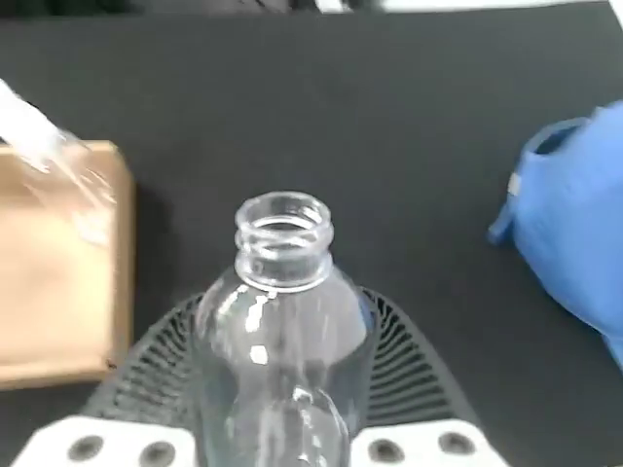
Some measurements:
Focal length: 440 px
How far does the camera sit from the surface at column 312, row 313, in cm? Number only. 10.0
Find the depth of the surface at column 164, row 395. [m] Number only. 0.091
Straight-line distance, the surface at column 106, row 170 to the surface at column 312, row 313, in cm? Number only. 26.2
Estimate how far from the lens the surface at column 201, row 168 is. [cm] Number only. 35.7
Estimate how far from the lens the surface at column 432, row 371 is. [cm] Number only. 9.3
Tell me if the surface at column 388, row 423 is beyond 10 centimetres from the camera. No.
